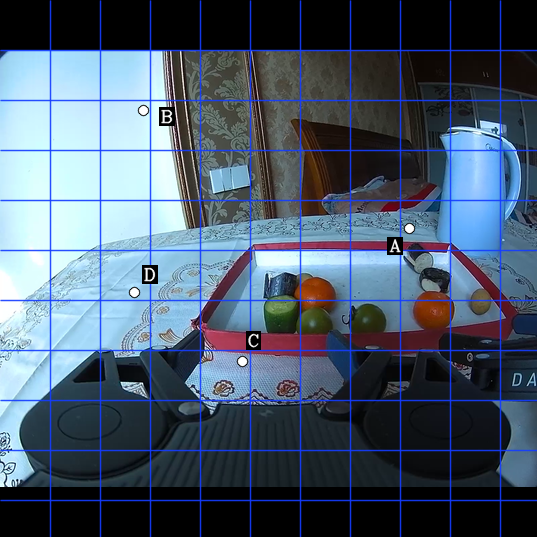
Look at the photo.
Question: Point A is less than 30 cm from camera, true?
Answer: no

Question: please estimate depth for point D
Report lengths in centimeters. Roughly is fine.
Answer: 35

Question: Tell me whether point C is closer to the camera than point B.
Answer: yes

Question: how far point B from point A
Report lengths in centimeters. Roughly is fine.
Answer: 89

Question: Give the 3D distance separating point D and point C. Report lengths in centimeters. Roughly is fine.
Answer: 24

